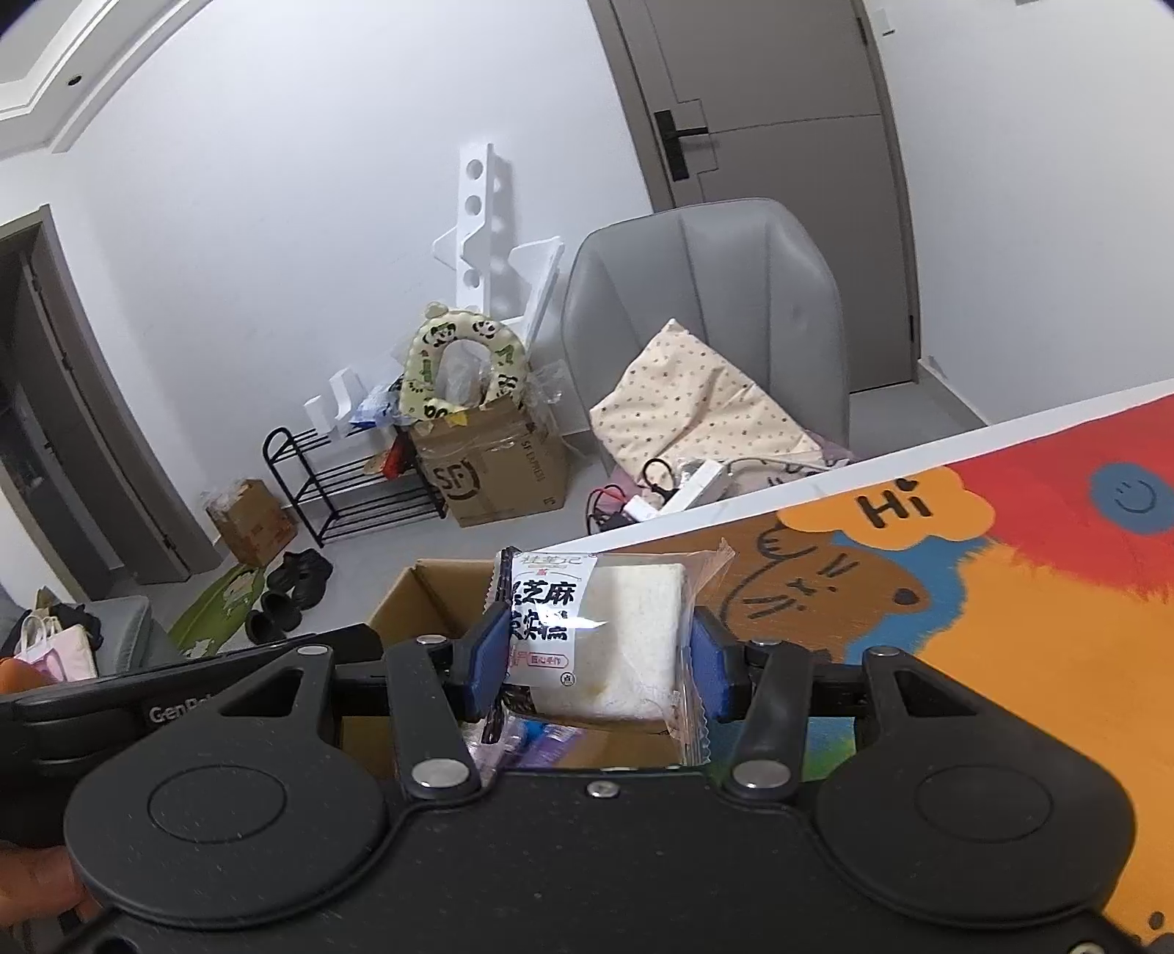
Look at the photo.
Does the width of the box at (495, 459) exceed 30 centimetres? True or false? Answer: True.
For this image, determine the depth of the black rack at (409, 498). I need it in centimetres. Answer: 205.3 centimetres.
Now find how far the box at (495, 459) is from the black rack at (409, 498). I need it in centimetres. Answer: 55.9 centimetres.
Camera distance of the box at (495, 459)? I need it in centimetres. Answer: 170.5 centimetres.
